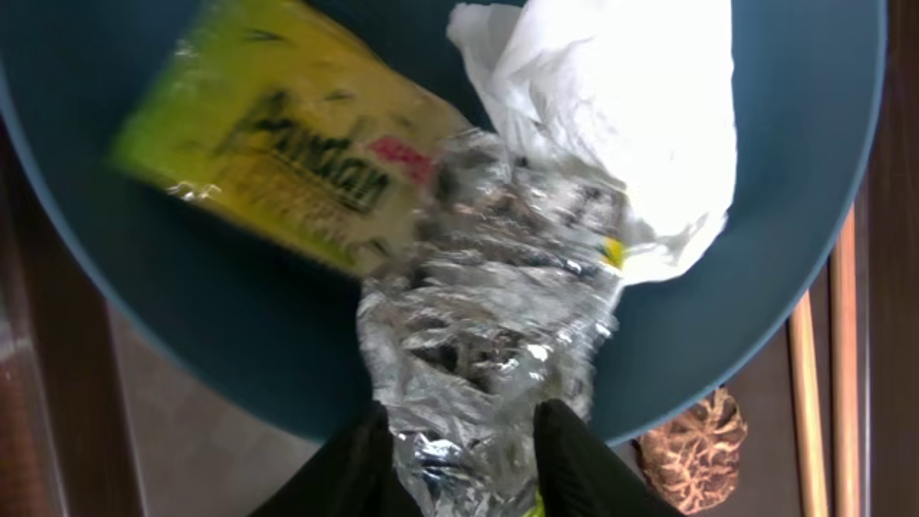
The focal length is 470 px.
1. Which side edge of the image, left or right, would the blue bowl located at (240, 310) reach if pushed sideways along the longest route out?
Right
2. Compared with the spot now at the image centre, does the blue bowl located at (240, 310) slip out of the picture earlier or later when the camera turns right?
Earlier
